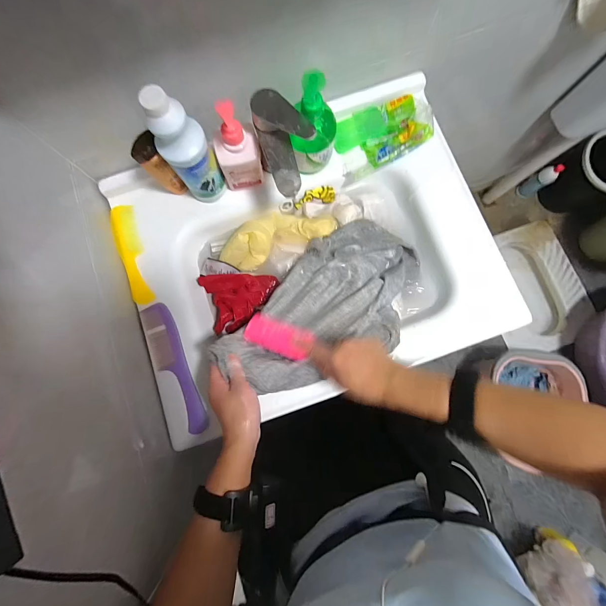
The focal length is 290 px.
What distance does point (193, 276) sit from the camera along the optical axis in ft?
1.68

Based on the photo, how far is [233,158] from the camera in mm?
417

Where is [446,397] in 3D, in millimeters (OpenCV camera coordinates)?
(145, 95, 298)

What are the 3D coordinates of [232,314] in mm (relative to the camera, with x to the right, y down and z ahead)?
(-121, 19, 488)

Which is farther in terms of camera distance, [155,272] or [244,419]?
[155,272]

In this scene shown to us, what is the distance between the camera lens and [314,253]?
0.52 m

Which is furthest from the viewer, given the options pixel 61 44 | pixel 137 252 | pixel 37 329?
pixel 137 252

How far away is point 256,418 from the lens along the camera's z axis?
1.198 ft

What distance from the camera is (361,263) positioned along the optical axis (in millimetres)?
490

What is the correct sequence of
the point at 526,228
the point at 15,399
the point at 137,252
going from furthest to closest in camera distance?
the point at 526,228 → the point at 137,252 → the point at 15,399

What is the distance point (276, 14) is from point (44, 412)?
0.65 m

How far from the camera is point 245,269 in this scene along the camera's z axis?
1.744ft

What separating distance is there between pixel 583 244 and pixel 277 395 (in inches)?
59.70

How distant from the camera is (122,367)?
405 mm

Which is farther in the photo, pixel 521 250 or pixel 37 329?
pixel 521 250

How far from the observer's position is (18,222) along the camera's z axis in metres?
0.31

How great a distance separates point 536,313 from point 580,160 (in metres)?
0.65

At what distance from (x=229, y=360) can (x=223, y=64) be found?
1.577 feet

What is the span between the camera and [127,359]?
417 millimetres

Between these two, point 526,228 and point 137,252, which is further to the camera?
point 526,228

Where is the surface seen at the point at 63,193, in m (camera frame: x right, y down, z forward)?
(-0.337, -0.153, 0.390)

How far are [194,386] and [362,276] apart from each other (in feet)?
1.08

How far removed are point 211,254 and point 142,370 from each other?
0.759ft
